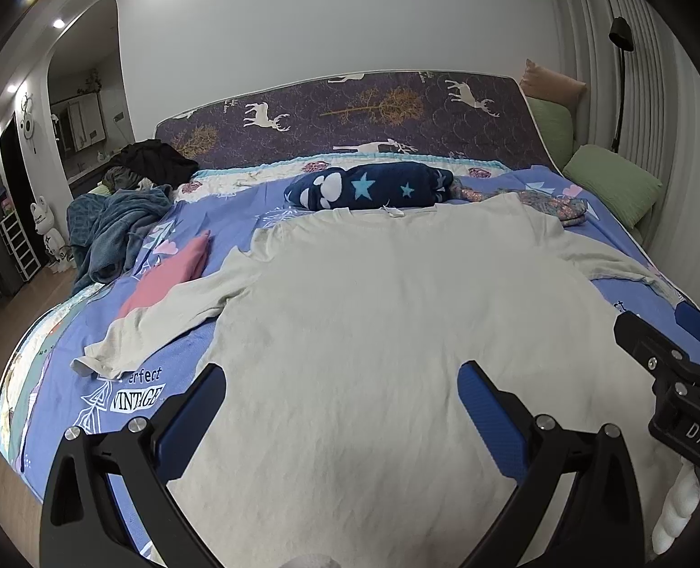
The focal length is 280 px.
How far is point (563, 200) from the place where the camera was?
0.424 m

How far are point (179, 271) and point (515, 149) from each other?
130.1 cm

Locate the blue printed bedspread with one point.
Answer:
(61,390)

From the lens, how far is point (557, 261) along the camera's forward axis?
0.295 metres

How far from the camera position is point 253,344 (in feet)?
0.805

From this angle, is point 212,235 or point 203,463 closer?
point 203,463

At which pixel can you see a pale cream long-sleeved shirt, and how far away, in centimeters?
(369, 317), 26.0 centimeters

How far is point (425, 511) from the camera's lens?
0.401 ft

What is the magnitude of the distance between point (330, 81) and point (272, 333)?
4.219 feet

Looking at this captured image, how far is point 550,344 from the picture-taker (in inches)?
8.20

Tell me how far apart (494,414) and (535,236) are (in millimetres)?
368

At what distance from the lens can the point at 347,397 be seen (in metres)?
0.196

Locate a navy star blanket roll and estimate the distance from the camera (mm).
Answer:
[369, 186], 521 mm

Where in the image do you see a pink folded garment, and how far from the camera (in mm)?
[165, 276], 461 mm

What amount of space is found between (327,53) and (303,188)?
0.996 m

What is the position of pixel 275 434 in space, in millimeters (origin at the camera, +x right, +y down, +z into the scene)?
(-53, 109, 175)

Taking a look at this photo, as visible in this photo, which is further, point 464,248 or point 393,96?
point 393,96

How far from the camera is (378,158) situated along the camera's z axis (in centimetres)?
87.9

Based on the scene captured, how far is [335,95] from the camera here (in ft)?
3.473

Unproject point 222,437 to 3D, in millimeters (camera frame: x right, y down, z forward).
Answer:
(-97, 117, 173)
